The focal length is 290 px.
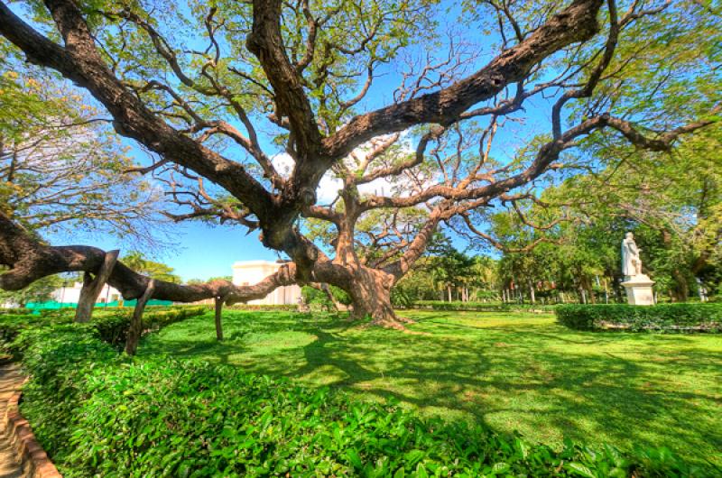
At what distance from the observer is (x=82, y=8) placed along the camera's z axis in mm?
5277

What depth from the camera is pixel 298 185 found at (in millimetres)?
4426

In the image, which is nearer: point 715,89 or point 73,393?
point 73,393

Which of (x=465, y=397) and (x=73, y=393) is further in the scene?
(x=465, y=397)

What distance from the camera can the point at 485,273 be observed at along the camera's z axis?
2003 inches

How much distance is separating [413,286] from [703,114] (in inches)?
1192

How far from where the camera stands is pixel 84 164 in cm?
1140

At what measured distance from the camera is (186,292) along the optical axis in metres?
6.72

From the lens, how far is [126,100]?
3.61 m

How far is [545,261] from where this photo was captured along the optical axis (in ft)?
90.5

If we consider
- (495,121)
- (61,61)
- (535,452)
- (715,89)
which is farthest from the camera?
(495,121)

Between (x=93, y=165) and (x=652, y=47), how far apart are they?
1734 centimetres

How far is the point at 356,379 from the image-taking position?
4938 mm

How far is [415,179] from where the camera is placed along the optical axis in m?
14.1

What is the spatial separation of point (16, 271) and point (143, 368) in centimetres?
308

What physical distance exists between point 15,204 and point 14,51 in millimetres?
6804

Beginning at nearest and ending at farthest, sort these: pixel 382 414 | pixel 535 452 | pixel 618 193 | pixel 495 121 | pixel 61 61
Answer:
pixel 535 452
pixel 382 414
pixel 61 61
pixel 618 193
pixel 495 121

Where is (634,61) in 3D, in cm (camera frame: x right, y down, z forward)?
(568, -369, 603)

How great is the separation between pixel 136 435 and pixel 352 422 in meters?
1.51

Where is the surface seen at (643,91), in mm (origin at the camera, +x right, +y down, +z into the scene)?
(5886, -3070, 6035)

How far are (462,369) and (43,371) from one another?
6.27 m

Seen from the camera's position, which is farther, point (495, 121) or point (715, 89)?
point (495, 121)

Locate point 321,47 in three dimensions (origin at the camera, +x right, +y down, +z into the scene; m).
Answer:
(-1.09, -5.33, 8.05)
